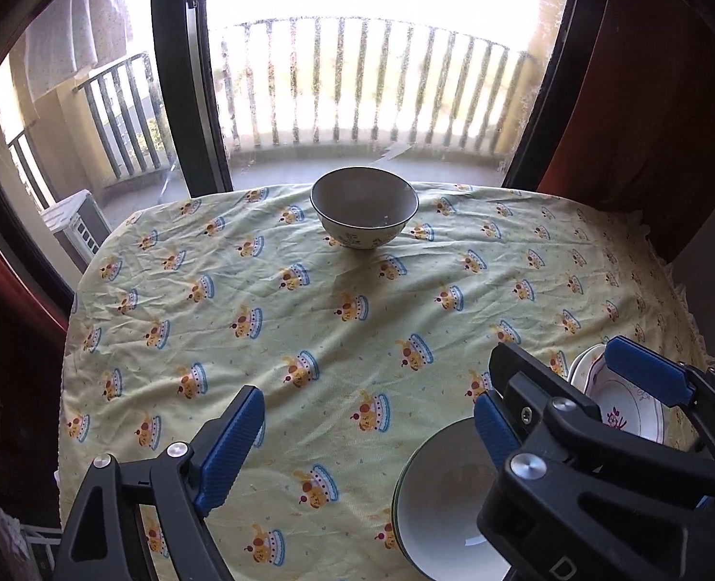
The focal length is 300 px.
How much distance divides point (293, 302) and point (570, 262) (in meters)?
0.436

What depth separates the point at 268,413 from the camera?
24.5cm

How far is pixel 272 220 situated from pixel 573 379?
42.3 centimetres

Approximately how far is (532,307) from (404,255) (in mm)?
183

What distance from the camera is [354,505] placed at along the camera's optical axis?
0.203 m

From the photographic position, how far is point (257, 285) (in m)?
0.329

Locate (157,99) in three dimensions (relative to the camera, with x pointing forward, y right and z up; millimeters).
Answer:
(1329, -1339, 1301)

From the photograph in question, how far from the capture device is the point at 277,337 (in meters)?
0.295

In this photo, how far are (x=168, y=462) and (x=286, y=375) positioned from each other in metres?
0.210

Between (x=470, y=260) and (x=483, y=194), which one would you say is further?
(x=483, y=194)

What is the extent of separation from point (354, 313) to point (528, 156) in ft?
2.064

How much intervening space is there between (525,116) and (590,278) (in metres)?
0.417

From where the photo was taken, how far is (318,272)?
1.138 ft

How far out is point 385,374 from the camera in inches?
10.97

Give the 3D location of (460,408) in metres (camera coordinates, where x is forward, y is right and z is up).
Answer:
(0.261, 0.100, -0.114)

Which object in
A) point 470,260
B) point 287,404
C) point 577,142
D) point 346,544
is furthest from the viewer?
point 577,142

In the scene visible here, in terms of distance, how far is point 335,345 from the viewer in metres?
0.290

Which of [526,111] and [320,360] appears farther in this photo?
[526,111]

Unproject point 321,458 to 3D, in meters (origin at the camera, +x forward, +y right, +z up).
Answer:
(0.226, -0.033, -0.145)

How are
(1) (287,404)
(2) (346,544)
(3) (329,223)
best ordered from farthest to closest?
(3) (329,223) > (1) (287,404) > (2) (346,544)

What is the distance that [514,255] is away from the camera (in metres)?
0.392

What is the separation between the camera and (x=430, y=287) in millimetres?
343

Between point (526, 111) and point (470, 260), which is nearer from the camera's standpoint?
point (470, 260)
